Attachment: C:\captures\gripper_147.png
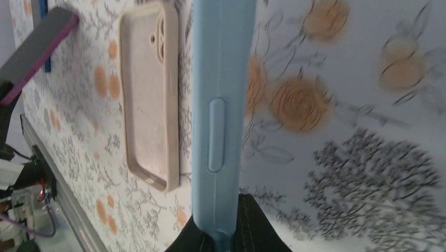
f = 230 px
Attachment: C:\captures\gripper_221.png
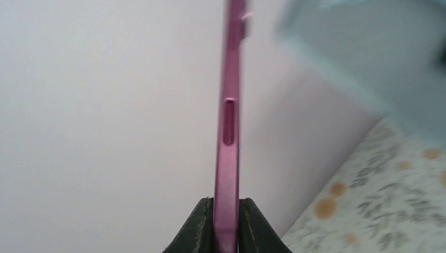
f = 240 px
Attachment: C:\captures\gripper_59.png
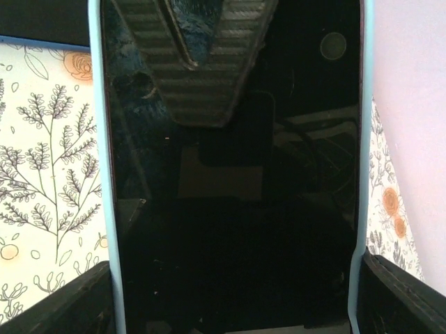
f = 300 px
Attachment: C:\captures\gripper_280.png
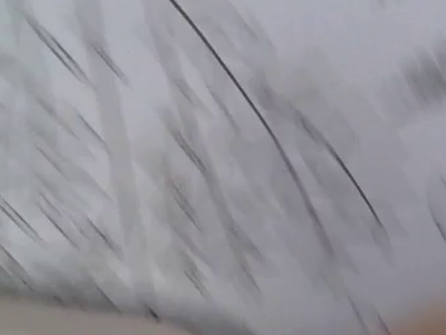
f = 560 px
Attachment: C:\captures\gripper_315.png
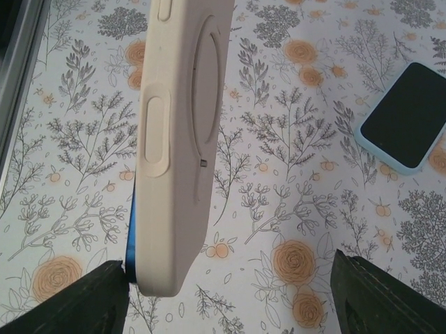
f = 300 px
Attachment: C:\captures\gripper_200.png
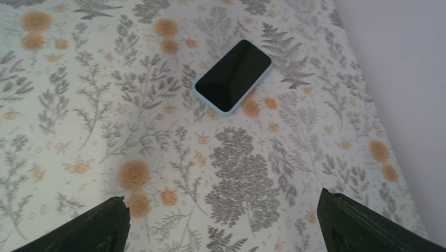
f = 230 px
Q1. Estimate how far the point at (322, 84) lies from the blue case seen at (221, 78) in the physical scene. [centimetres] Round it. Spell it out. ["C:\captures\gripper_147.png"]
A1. Seven centimetres.

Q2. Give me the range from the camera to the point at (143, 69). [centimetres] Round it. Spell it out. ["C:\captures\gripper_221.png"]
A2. Thirty-two centimetres.

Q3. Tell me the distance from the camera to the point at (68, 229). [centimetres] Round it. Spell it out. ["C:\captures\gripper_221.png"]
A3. Thirty-two centimetres.

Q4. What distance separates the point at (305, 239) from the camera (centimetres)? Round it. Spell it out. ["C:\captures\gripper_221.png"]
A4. Thirty-nine centimetres.

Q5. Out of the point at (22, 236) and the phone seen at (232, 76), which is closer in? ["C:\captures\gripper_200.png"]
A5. The point at (22, 236).

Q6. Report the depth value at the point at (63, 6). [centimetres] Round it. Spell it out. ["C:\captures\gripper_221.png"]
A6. Twenty-eight centimetres.

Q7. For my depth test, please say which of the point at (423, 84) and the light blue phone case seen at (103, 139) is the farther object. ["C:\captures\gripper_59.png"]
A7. The point at (423, 84).

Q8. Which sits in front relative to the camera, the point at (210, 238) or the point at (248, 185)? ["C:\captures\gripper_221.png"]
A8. The point at (210, 238).

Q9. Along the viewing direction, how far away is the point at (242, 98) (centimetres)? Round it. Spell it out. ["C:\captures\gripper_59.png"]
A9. Eight centimetres.

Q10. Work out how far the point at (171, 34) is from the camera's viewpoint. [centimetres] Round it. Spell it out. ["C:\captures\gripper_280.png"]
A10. Eight centimetres.

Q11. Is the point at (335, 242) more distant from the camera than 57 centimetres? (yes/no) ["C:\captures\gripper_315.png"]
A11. No.

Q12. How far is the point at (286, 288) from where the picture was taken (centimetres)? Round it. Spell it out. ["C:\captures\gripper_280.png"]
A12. Nine centimetres.

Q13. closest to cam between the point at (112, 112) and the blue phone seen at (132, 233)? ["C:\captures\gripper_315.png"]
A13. The blue phone seen at (132, 233).

